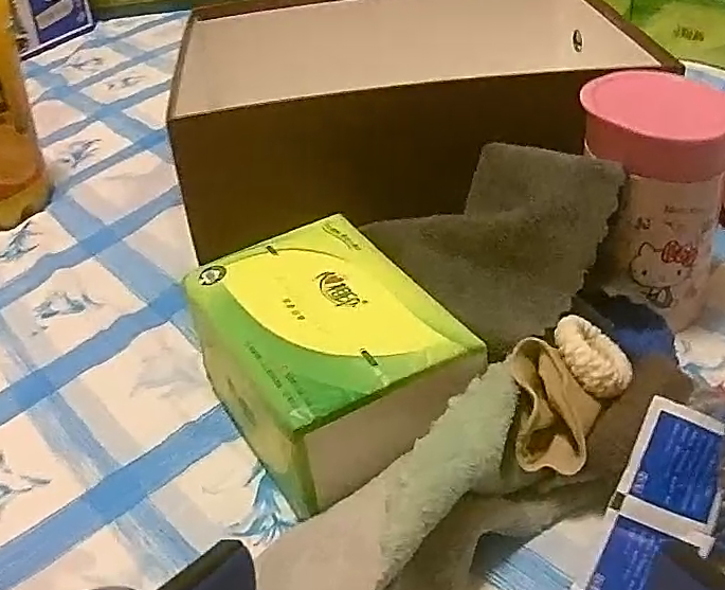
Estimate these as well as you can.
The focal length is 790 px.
Operator: What's the as-the-crow-flies distance from the pale green towel @ (392, 529) to the beige cloth @ (550, 412)?
(a) 111 millimetres
(b) 368 millimetres
(c) 202 millimetres
Robot: (a)
Operator: Is the camera more than 900 millimetres away from the green tissue box @ (333, 338)?
(a) No
(b) Yes
Robot: (a)
Operator: depth from camera for the pink-lidded cartoon cup @ (667, 190)
(a) 251 millimetres
(b) 396 millimetres
(c) 102 millimetres
(d) 160 millimetres
Robot: (b)
Operator: Which is nearer in depth, the white scrunchie @ (598, 354) or the point at (197, 238)?
(a) the point at (197, 238)
(b) the white scrunchie @ (598, 354)
Robot: (b)
Operator: Find which of the open brown box @ (392, 115) and the beige cloth @ (550, 412) lies farther from the camera.
(a) the open brown box
(b) the beige cloth
Robot: (a)
